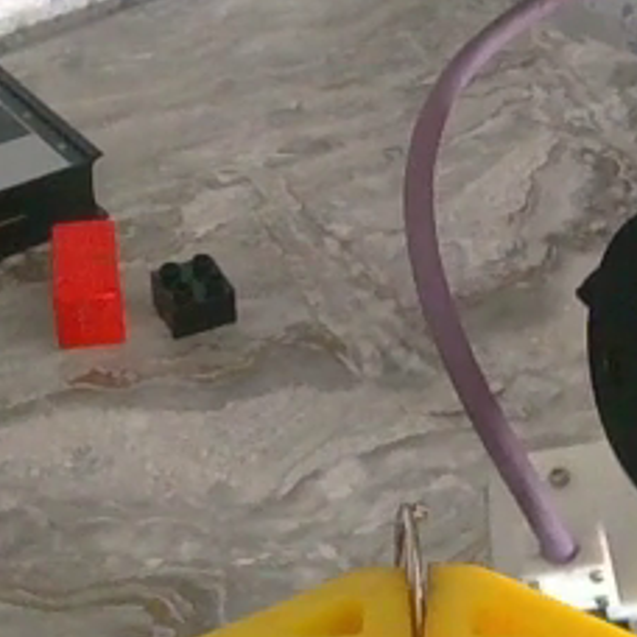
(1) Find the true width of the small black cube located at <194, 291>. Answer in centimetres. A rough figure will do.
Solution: 4
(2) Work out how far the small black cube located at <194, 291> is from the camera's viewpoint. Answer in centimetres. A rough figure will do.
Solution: 51
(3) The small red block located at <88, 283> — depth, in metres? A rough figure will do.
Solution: 0.50
